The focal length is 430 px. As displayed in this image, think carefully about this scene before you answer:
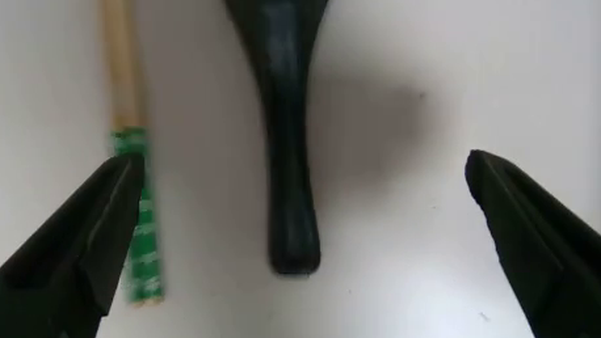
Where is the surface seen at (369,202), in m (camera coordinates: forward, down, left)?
(0.193, 0.015, -0.030)

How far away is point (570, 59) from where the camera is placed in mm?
188

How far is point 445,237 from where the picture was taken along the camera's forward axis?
0.193m

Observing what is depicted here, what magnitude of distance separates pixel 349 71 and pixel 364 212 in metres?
0.063

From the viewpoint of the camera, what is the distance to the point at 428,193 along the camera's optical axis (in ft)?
0.632

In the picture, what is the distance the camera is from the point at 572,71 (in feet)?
0.616

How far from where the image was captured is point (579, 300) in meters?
0.082

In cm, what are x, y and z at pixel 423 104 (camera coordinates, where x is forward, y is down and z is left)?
(19.0, -2.8, -5.3)

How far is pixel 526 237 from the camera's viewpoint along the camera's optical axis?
0.098 m

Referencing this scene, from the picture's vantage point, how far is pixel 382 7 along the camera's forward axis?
187 mm

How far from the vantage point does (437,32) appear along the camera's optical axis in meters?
0.188

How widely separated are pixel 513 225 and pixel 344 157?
0.094 metres

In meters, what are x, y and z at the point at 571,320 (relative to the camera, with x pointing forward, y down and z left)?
(0.085, 0.030, -0.053)

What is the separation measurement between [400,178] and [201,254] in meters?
0.097

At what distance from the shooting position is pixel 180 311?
7.69 inches

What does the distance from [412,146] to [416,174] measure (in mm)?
13

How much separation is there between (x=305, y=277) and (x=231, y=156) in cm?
6.5

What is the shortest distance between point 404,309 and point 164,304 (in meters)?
0.111
